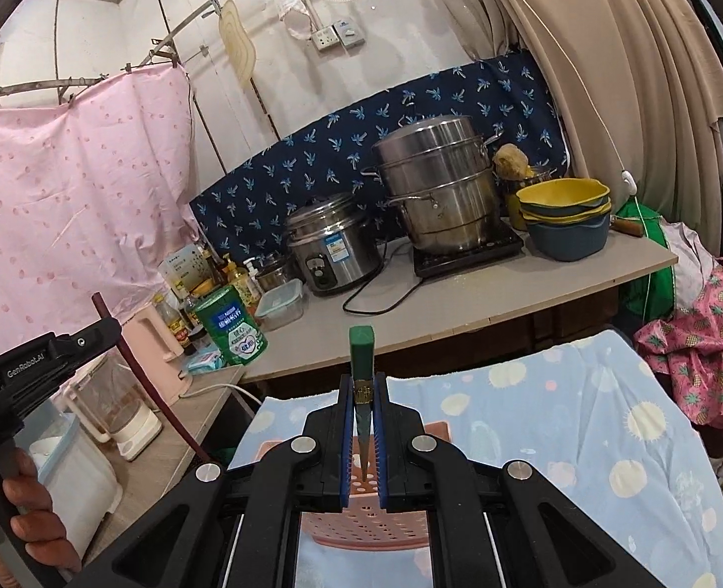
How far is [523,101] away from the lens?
730 millimetres

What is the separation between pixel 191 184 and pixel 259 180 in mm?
371

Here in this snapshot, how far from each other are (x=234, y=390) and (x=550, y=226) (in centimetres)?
81.9

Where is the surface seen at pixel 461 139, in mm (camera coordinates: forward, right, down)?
(596, 218, -343)

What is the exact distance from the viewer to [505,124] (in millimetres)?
808

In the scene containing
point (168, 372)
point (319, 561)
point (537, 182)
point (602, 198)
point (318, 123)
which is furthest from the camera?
point (318, 123)

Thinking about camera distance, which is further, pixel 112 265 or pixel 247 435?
pixel 112 265

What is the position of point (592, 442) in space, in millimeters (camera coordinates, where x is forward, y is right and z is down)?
(255, 273, 172)

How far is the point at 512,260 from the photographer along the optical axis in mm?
674

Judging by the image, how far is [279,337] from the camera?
80.3cm

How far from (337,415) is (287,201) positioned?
1097mm

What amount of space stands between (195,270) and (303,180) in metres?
0.552

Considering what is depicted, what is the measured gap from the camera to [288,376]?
2.192 feet

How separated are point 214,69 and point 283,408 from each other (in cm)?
132.5

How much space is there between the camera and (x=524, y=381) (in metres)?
0.390

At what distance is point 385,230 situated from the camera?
1106 mm

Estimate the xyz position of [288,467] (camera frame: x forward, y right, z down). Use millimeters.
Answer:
(64, -18, 41)

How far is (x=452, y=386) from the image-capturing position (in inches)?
17.44

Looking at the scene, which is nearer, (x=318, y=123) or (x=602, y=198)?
(x=602, y=198)

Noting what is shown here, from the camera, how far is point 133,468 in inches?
17.28

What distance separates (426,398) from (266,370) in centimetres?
39.5

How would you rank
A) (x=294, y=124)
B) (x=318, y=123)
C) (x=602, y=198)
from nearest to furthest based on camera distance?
(x=602, y=198) < (x=318, y=123) < (x=294, y=124)
